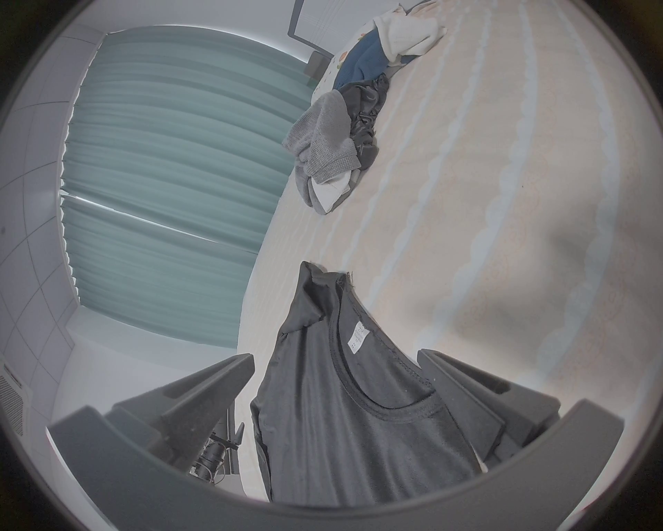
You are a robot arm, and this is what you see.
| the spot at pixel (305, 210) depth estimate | 49.2 centimetres |
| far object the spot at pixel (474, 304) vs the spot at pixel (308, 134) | the spot at pixel (308, 134) |
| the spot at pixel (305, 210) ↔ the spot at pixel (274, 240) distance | 37.4 centimetres |
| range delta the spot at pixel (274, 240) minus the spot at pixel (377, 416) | 67.9 centimetres |
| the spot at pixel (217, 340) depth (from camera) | 212.4 centimetres |
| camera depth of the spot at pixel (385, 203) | 20.8 centimetres |
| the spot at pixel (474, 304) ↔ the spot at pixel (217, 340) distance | 281.1 centimetres |
